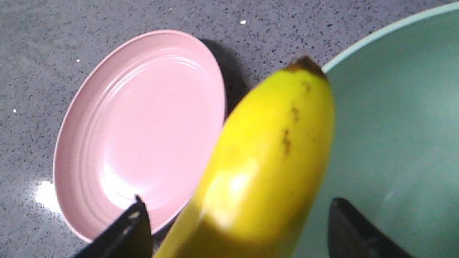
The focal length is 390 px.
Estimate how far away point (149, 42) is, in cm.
37.5
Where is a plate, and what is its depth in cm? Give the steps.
Pixel: (145, 131)
Edges: (89, 240), (185, 33)
Apparent size = √((185 − 89)² + (240 − 33)²) = 228 px
Actual size ≈ 19.7 cm
Depth = focal length × actual size ÷ apparent size = 390 × 19.7 ÷ 228 = 33.7 cm
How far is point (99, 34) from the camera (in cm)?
47.0
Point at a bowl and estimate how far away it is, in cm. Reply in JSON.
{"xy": [405, 139], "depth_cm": 21.4}
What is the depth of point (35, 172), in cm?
43.2
